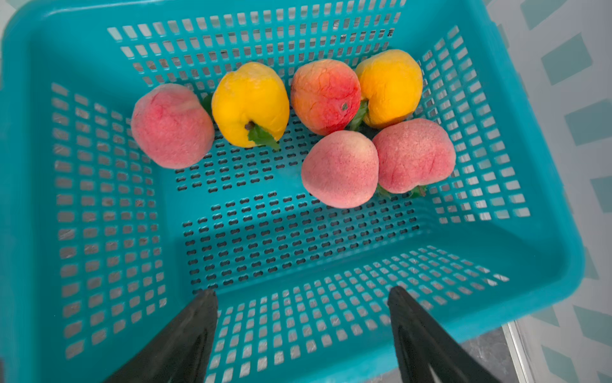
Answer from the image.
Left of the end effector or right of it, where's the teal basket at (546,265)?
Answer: right
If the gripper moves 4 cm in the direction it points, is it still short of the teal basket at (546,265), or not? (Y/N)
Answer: Y
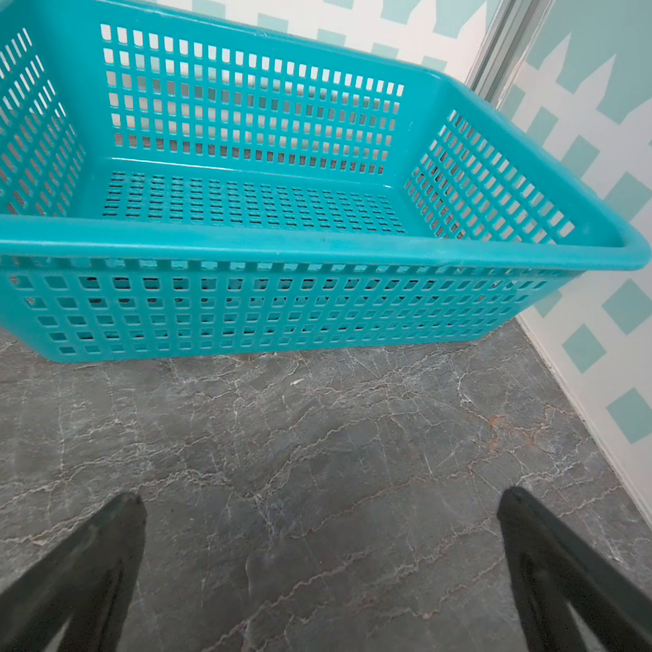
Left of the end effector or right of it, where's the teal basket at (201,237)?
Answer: left
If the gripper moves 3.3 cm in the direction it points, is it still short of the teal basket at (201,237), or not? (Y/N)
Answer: Y
